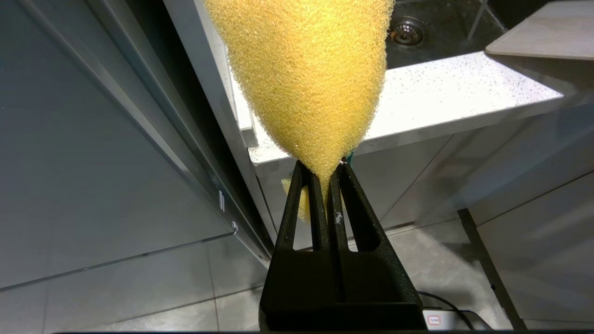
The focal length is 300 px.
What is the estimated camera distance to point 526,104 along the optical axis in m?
0.397

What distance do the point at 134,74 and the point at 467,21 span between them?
84.5 cm

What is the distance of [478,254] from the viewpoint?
3.696 ft

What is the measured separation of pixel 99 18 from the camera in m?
0.163

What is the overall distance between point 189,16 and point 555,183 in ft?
2.879

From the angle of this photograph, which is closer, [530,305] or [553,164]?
[553,164]

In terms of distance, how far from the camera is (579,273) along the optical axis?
2.389ft

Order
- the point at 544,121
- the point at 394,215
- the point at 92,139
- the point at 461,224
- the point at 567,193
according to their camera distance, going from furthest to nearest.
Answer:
the point at 461,224
the point at 394,215
the point at 567,193
the point at 544,121
the point at 92,139

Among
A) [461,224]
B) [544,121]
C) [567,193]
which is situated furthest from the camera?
[461,224]

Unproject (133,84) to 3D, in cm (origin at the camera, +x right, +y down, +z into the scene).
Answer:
(-10.8, -5.8, 19.9)

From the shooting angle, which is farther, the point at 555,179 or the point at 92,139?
the point at 555,179

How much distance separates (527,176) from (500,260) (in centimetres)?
35.8

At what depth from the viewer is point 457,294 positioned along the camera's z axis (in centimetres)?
109.8

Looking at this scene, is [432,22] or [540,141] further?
[432,22]

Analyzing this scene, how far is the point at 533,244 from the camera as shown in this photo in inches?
33.33

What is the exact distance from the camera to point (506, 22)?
0.730 meters

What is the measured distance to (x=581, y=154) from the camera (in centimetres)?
63.3

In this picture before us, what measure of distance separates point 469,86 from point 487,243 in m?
0.860

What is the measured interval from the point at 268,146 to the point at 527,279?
3.205 feet

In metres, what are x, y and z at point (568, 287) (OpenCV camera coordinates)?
(0.698, 0.300, 0.774)

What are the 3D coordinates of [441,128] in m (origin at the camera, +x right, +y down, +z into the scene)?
(0.192, -0.058, 0.401)

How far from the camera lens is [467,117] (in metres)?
0.393

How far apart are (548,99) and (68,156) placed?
54.0cm
